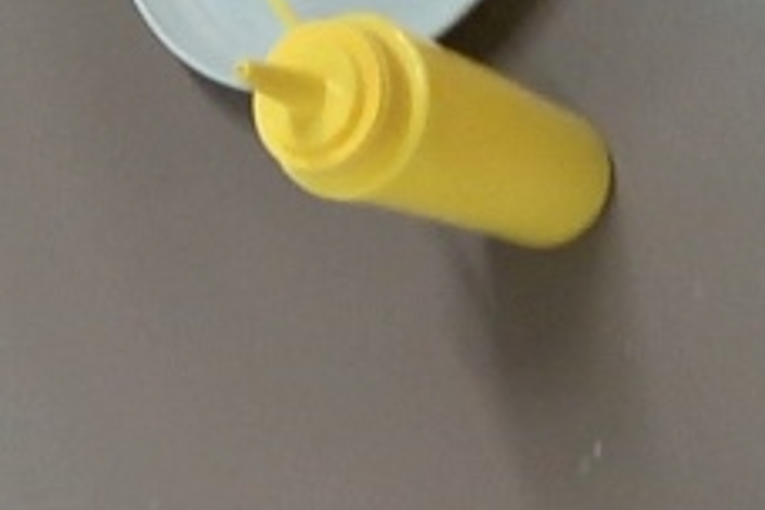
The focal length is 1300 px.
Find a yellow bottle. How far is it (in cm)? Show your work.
Location: (384, 119)
Edges: (388, 206), (459, 58)
Apparent size = √((459 - 388)² + (206 - 58)²) = 164 px
Physical size ≈ 4.3 cm
Depth = focal length · physical size / apparent size = 1300 · 4.3 / 164 = 34.1 cm
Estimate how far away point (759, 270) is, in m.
0.401
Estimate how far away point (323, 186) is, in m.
0.324
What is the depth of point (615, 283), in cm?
42.6
